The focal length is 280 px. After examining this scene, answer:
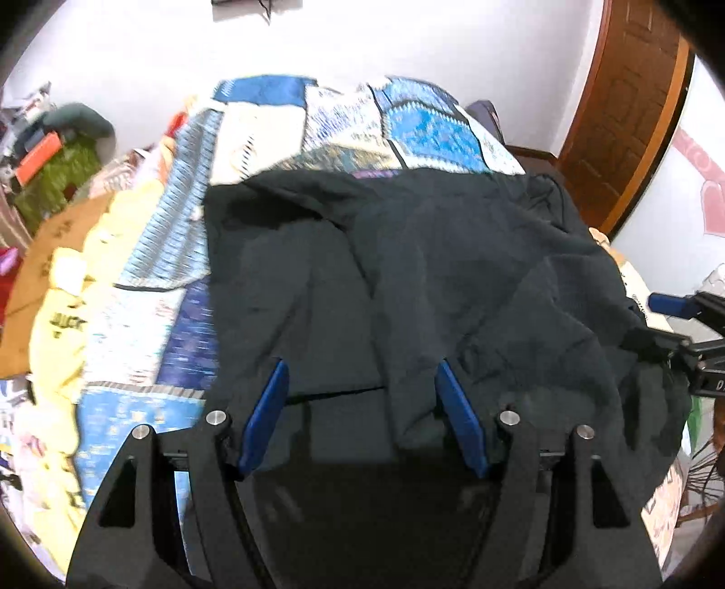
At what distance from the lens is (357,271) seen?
0.710 feet

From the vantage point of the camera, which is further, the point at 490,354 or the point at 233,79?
the point at 233,79

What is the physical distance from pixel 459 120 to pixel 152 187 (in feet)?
2.10

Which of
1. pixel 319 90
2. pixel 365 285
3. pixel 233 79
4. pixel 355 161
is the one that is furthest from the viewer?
pixel 319 90

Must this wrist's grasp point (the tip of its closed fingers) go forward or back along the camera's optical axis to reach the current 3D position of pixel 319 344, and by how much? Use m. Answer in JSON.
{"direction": "forward", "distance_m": 0.053}

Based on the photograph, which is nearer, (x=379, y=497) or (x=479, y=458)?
(x=479, y=458)

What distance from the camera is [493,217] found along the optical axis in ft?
0.72

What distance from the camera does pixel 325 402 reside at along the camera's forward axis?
0.16 meters

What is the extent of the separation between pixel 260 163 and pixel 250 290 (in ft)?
1.06

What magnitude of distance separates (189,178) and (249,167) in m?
0.11

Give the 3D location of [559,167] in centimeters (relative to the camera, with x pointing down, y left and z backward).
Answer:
(-94.4, -149.5, -157.7)

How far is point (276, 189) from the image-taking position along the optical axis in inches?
8.82

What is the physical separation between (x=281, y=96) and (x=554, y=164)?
2.09 meters

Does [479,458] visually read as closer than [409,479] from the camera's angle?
Yes

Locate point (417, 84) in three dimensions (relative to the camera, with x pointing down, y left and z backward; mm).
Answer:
(-544, -142, -574)

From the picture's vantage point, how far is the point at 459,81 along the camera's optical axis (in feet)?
3.73

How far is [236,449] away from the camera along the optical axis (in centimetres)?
6.1

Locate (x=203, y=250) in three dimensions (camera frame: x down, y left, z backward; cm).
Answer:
(-5.4, 21.1, -32.1)

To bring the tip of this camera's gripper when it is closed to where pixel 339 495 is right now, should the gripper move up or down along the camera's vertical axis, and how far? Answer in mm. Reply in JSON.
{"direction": "down", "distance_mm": 80}

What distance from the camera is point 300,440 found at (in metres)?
0.15

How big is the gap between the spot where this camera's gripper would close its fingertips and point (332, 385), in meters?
0.05

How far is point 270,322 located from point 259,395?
0.12 metres

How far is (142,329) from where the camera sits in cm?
23.4

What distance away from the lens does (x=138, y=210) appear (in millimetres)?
332

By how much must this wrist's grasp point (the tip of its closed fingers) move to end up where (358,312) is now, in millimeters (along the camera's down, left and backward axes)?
(-20, 3, -65)

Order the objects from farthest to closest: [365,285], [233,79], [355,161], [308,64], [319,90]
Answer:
1. [308,64]
2. [319,90]
3. [233,79]
4. [355,161]
5. [365,285]

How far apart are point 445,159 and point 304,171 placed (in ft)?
1.11
